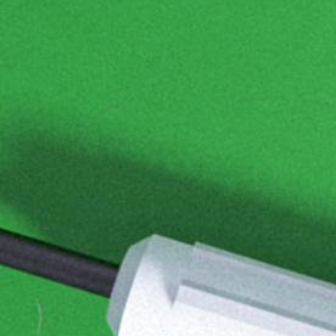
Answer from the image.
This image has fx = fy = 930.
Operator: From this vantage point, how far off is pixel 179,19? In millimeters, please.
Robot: The camera is 158 millimetres from pixel 179,19.
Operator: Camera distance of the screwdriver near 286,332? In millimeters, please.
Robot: Maybe 142 millimetres.
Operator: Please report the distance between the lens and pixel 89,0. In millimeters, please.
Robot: I'd estimate 160 millimetres.
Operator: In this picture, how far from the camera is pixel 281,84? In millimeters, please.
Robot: Approximately 157 millimetres.
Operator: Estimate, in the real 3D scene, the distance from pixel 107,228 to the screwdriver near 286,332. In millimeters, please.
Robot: Just about 39 millimetres.
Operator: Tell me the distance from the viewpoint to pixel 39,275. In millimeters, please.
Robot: Roughly 154 millimetres.
